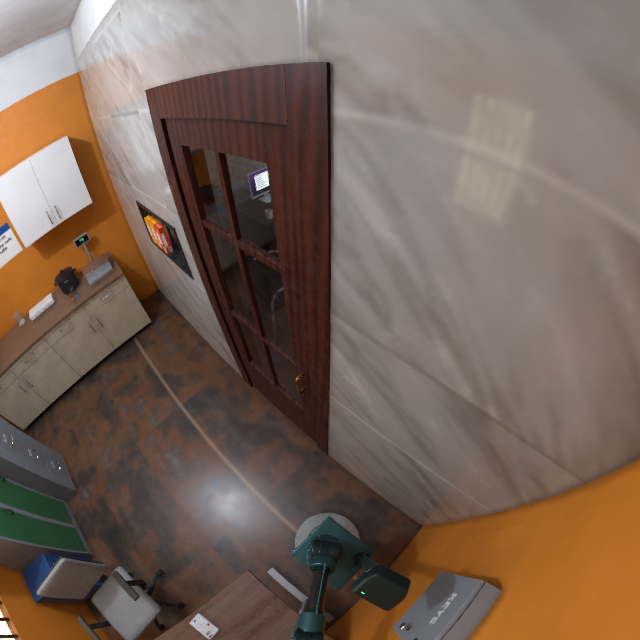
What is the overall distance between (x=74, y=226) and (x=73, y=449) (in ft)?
7.624

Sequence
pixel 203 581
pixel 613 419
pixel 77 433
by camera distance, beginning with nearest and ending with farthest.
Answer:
pixel 613 419 < pixel 203 581 < pixel 77 433

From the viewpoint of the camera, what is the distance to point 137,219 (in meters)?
2.330

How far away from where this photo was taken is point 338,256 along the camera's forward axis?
0.770 m

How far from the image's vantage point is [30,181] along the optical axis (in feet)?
4.959

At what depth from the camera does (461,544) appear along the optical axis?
102.2 cm

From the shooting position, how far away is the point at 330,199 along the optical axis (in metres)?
0.660

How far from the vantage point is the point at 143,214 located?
6.832 feet

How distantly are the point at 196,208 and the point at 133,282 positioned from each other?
2.687 meters

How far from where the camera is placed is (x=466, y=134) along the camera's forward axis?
0.365 metres

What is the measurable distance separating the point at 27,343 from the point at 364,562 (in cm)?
330.6

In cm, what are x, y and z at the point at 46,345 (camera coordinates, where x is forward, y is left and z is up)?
(211.6, 273.2, -25.5)

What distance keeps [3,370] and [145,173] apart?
2.472 metres

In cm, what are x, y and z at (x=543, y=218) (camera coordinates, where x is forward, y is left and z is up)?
(35.6, -34.5, 15.7)

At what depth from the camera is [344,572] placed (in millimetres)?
1109

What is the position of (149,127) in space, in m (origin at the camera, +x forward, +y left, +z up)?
(1.085, 0.828, 0.935)

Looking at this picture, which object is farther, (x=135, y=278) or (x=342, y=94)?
(x=135, y=278)

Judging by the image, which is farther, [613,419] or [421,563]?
[421,563]

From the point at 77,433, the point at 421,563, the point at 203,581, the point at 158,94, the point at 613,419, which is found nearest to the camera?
the point at 613,419

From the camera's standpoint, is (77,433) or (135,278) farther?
(135,278)

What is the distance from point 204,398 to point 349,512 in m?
1.641

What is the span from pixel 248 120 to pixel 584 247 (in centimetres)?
79.1

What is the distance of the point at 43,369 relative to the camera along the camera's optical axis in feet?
7.093
